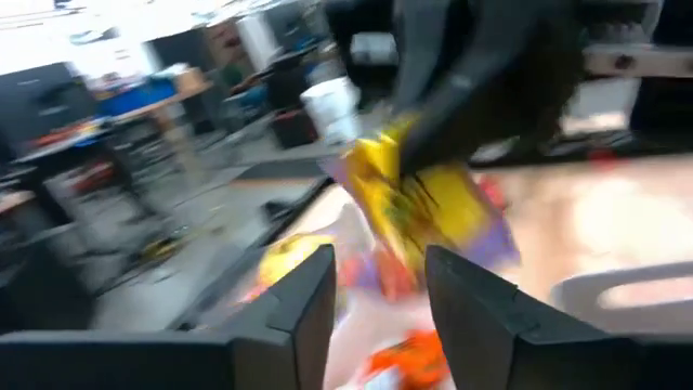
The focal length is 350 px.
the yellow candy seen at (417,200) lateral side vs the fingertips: Right.
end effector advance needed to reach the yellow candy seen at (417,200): 1.1 inches.
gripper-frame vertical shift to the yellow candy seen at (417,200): 0.3 inches up.
